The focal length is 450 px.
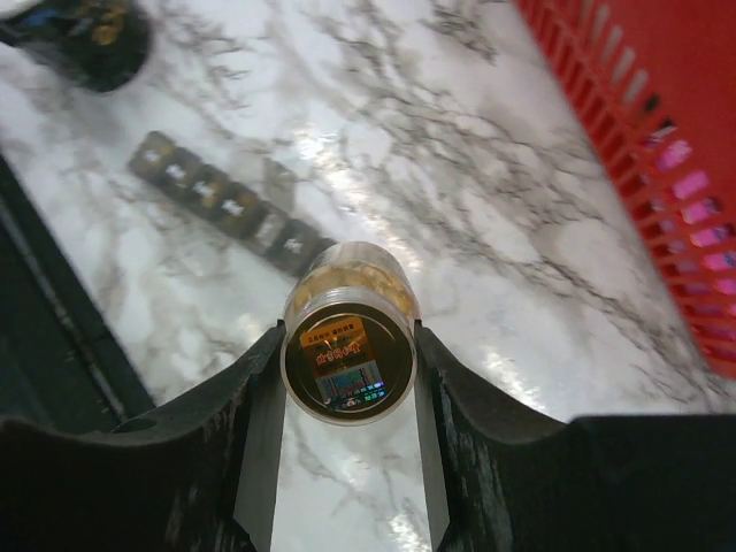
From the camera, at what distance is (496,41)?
364mm

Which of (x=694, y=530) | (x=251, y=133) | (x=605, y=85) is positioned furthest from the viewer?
(x=251, y=133)

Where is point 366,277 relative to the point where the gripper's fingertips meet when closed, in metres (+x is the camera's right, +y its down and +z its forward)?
(0.004, -0.020, 0.004)

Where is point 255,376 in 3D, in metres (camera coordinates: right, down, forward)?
(-0.026, 0.022, 0.101)

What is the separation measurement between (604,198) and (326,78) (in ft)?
0.79

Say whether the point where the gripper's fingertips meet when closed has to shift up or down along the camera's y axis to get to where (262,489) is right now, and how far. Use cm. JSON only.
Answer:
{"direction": "down", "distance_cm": 3.1}

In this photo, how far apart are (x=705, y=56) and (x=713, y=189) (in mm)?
65

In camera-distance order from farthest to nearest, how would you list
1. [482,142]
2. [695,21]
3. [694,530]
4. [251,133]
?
[251,133] → [482,142] → [695,21] → [694,530]

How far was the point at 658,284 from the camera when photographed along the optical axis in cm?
32.1

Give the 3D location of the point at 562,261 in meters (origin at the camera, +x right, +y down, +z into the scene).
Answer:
(0.141, -0.012, 0.332)

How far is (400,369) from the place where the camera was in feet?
0.43

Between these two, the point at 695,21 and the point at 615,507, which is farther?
the point at 695,21

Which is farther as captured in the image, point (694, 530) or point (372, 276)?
point (372, 276)

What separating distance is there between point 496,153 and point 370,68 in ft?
0.42

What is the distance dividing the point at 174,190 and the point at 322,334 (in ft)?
0.91

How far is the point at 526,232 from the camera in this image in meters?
0.34

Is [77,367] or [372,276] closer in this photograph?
[372,276]

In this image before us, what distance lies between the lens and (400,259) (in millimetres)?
346

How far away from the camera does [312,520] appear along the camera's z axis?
1.064 ft

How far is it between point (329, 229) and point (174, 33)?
236 millimetres

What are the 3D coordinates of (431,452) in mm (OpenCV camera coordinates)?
(15, 44, 113)

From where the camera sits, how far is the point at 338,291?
0.439 feet

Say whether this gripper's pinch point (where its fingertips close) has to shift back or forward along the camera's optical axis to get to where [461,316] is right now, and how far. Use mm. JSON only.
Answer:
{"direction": "forward", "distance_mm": 185}

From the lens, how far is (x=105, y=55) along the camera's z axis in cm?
36.0

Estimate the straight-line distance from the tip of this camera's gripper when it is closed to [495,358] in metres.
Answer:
0.21

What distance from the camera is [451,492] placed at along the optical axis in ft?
0.28

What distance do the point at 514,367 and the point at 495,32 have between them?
26.8cm
